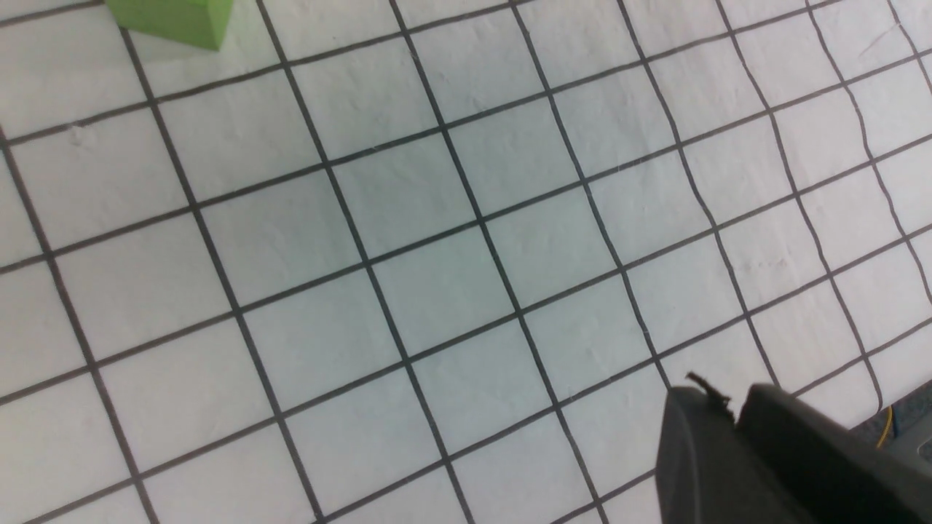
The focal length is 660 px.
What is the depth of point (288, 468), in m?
0.23
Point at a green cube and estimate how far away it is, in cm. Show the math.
Pixel: (186, 20)
Endpoints: (119, 25), (226, 25)
Span in the image = 226 - 119 = 107 px
Real span ~ 3.6 cm
Depth = focal length * real span / span in the image = 660 * 3.6 / 107 = 22.2 cm
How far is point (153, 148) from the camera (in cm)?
22.9
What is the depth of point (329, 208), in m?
0.24
